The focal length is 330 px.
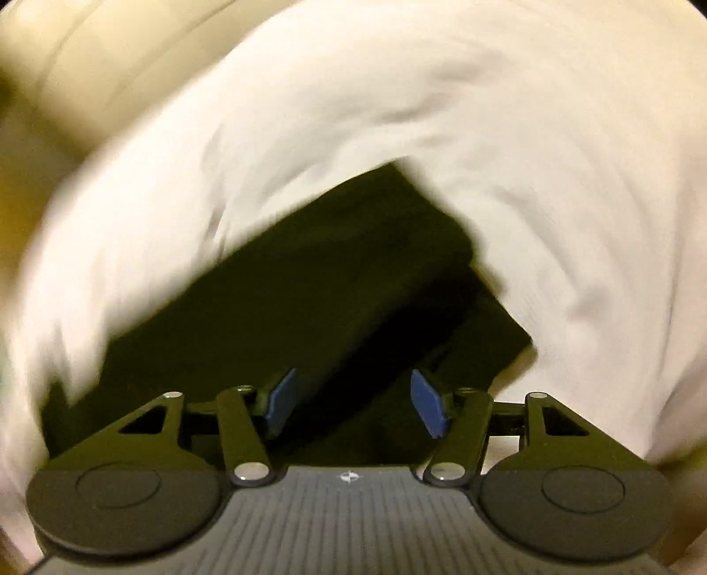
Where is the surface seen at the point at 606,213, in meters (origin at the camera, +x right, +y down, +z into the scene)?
(0.177, -0.062, 0.178)

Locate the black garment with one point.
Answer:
(309, 301)

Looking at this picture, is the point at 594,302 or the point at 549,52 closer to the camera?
the point at 594,302

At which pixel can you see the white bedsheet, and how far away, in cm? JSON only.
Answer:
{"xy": [552, 155], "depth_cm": 21.4}

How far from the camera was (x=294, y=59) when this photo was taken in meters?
0.42

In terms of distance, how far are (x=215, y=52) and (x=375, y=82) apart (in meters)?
1.82

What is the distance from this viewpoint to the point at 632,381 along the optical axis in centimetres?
15.8

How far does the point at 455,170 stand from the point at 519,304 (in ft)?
0.47

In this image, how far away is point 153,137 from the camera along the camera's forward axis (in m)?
0.77

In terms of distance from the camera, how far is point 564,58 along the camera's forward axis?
0.22 metres

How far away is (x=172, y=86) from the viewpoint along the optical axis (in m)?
1.49

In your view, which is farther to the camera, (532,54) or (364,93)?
(364,93)

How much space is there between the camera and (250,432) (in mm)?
73

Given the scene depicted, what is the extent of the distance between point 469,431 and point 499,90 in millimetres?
337

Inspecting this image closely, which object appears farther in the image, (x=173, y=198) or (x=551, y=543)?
(x=173, y=198)

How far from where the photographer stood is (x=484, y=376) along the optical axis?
0.19 m

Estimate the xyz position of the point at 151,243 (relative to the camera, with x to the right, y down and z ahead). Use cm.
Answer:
(-34.6, -9.9, 48.0)

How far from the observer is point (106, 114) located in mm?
1405

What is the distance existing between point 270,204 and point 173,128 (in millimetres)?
612
